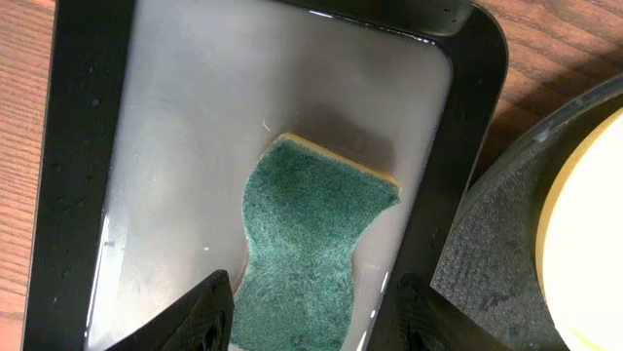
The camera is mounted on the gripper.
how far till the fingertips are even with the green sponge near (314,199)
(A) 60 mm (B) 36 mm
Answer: (A)
